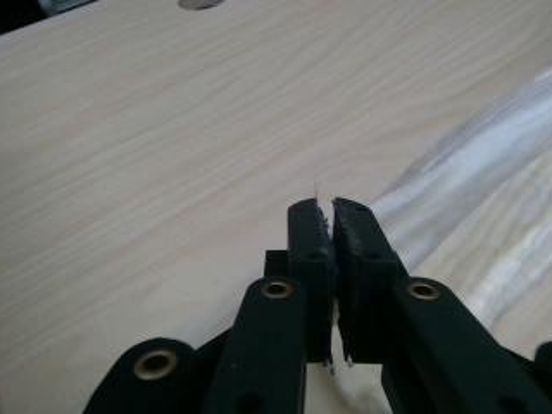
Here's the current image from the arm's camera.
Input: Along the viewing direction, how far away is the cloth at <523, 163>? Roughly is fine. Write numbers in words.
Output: Twenty centimetres.
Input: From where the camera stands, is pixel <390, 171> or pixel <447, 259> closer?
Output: Pixel <447, 259>.
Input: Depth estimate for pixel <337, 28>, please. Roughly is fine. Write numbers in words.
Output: Thirty-one centimetres.
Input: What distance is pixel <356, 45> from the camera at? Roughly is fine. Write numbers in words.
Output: Thirty centimetres.
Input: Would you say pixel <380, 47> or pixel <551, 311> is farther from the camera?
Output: Pixel <380, 47>.
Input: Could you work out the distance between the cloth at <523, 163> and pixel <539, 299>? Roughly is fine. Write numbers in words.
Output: Eight centimetres.
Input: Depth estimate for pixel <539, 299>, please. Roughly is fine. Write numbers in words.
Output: Sixteen centimetres.
